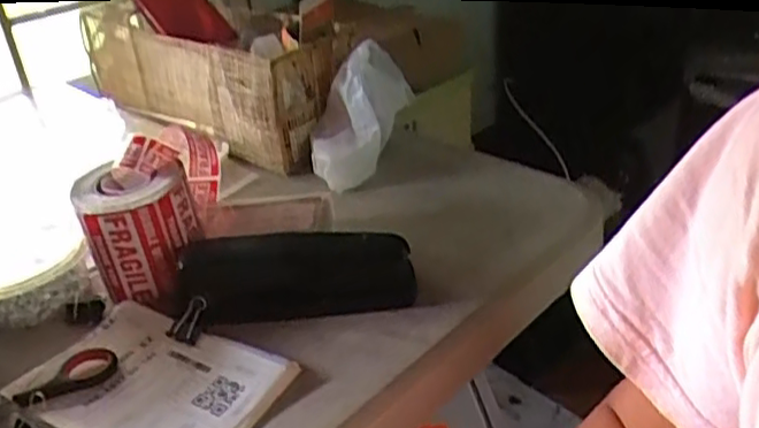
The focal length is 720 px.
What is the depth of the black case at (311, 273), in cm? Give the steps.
Edge pixels: (176, 287), (414, 267)
True span ≈ 16.0 cm
Apparent span = √((414 - 176)² + (287 - 267)²) = 239 px
Distance = focal length × true span / apparent span = 720 × 16.0 / 239 = 48.2 cm
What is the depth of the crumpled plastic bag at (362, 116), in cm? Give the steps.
Edge pixels: (389, 54), (323, 180)
True span ≈ 12.8 cm
Apparent span = √((389 - 323)² + (180 - 54)²) = 142 px
Distance = focal length × true span / apparent span = 720 × 12.8 / 142 = 64.9 cm
